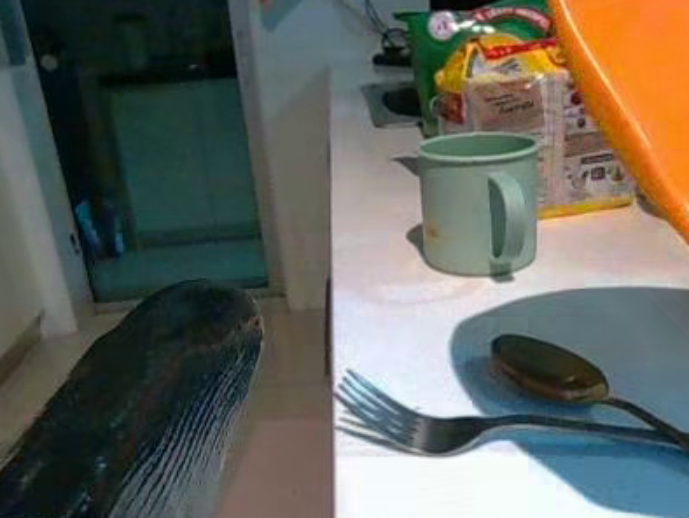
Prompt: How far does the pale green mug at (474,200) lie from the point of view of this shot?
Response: About 0.443 metres.

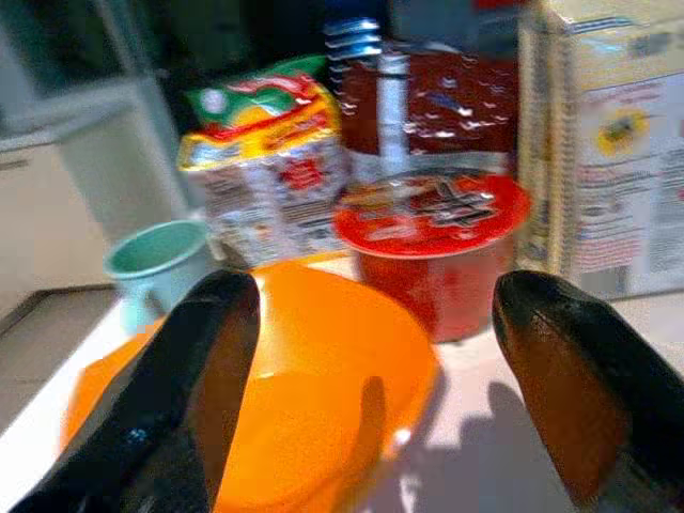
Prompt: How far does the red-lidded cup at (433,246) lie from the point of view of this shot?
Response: About 0.250 metres.

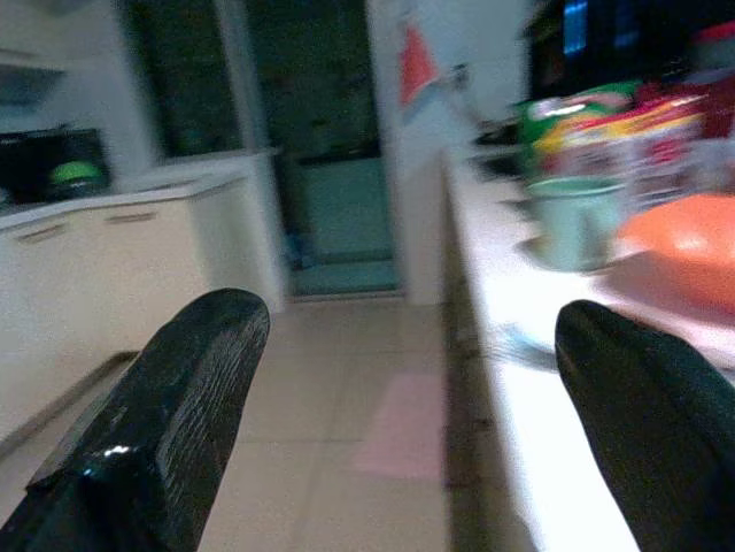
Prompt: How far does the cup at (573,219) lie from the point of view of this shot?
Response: About 0.445 metres.

